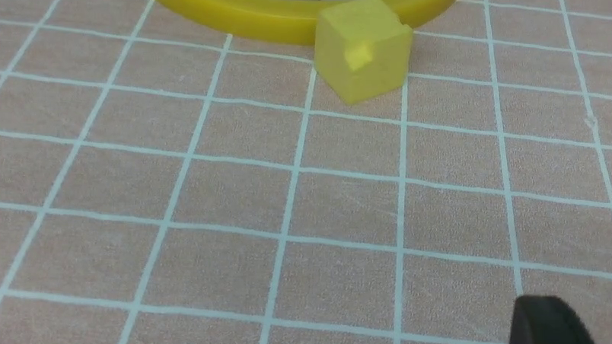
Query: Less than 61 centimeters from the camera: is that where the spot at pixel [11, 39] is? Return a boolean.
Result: true
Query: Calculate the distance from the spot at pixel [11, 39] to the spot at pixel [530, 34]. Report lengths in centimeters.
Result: 30.8 centimeters
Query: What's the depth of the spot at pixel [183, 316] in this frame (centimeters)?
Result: 26.7 centimeters
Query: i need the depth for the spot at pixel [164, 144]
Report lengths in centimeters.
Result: 33.4 centimeters
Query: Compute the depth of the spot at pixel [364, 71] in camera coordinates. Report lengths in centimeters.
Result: 35.8 centimeters
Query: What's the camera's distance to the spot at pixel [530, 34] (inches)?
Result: 17.2 inches
